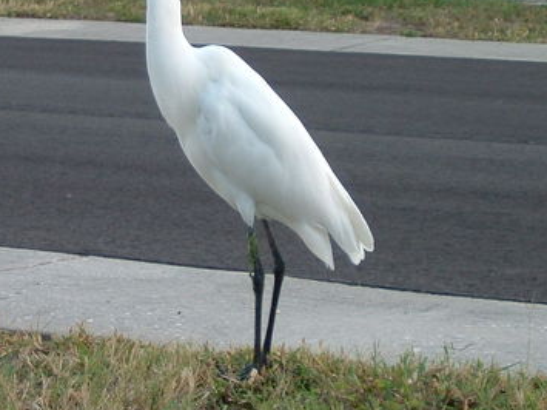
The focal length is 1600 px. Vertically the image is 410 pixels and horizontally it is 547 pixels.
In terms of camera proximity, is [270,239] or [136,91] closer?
[270,239]

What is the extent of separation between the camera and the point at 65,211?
772 cm

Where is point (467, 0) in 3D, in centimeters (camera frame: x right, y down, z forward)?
(197, -208, 1637)

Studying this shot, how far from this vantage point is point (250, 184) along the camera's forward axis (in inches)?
204

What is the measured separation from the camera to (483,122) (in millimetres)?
10554

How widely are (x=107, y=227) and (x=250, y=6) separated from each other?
28.1ft

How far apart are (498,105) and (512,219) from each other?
352 centimetres

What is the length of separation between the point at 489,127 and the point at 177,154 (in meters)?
2.29

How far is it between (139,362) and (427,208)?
3061mm

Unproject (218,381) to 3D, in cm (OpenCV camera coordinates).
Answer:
(-18, 57, 518)

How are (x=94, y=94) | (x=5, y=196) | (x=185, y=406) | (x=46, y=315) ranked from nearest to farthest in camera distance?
(x=185, y=406) → (x=46, y=315) → (x=5, y=196) → (x=94, y=94)

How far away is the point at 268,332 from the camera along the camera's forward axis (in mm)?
5153

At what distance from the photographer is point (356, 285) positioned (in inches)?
260

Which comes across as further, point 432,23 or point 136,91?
point 432,23

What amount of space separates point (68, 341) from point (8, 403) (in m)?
0.77

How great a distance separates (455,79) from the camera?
12.4 m

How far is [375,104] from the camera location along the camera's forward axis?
441 inches

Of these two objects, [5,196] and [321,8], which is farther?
[321,8]

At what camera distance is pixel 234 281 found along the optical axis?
6595 mm

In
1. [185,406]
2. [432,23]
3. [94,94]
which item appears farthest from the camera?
[432,23]

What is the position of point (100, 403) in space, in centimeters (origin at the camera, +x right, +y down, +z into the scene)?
(-52, 60, 481)

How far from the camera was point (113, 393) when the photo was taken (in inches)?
194

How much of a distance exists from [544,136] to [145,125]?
250 centimetres
